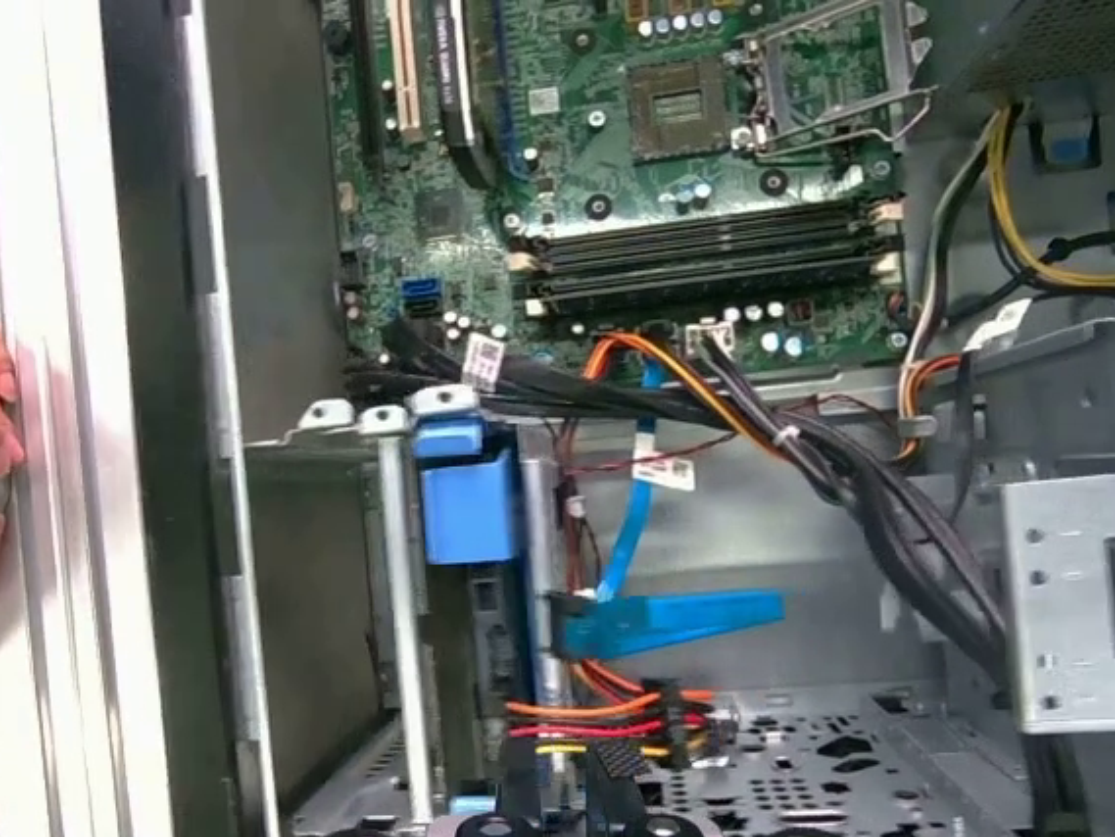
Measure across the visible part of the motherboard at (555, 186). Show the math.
Physical span ≈ 24.5 cm
Edge pixels: (338, 186), (902, 186)
Apparent span = 902 − 338 = 564 px
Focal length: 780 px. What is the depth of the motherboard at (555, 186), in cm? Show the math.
Distance from the camera = focal length × physical span / apparent span = 780 × 24.5 / 564 = 33.9 cm
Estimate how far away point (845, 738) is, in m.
0.306
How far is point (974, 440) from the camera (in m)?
0.263
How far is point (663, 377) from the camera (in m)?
0.303
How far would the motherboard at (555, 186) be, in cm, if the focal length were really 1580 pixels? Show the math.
Distance from the camera = focal length × physical span / apparent span = 1580 × 24.5 / 564 = 68.6 cm
